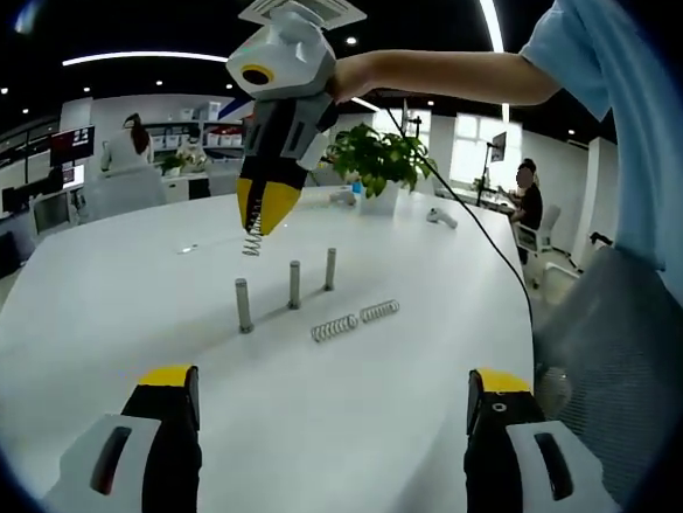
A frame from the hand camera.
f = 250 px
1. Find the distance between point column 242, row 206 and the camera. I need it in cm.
20.7 cm
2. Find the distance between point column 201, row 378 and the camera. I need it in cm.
16.9 cm
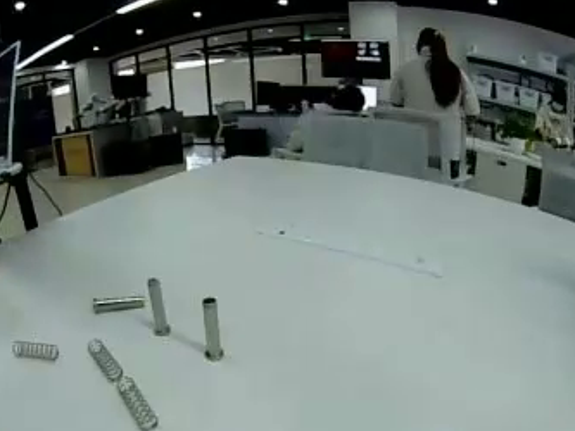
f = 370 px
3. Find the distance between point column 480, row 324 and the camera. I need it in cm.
36.1 cm
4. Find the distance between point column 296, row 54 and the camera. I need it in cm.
564.5 cm
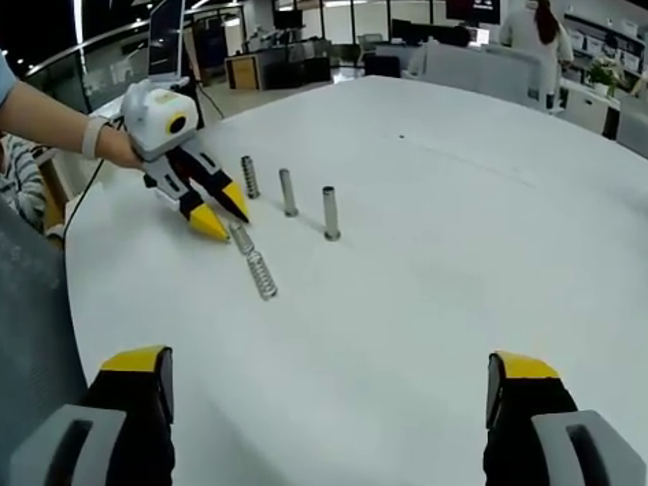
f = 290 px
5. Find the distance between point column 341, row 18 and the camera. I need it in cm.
458.0 cm
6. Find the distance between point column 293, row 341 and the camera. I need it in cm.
21.6 cm
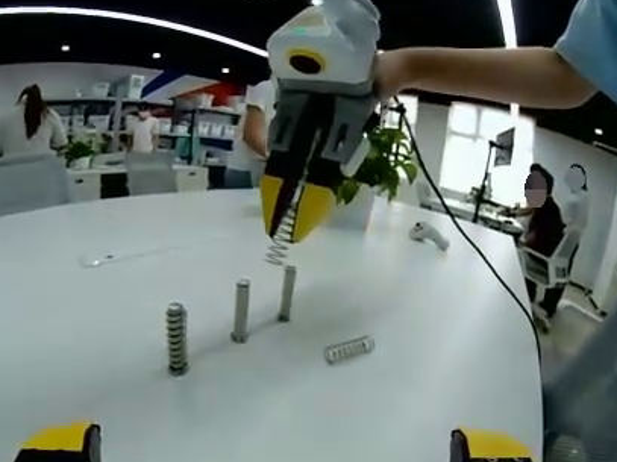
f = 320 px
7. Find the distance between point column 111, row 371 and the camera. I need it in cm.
19.8 cm
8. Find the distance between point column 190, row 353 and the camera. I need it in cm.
24.6 cm
